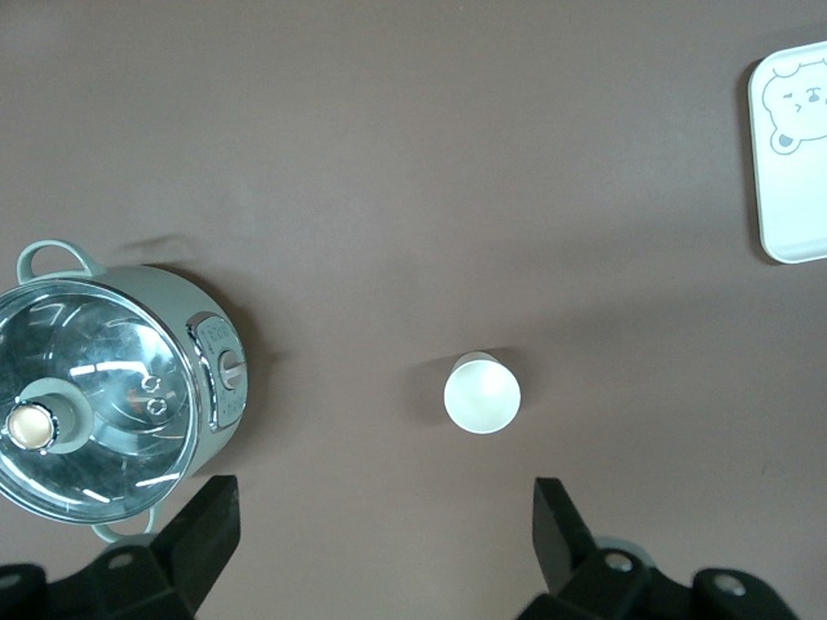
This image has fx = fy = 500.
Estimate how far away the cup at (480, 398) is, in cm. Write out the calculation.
Real size ~ 7.8 cm
Opposite edges: (465, 429), (499, 361)
Size in pixels = sqrt((499 - 465)**2 + (429 - 361)**2) = 76 px
Distance from the camera = focal length * real size / size in pixels = 500 * 7.8 / 76 = 51.3 cm
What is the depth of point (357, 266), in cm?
57.4
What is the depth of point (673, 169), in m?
0.543
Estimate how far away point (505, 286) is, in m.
0.571
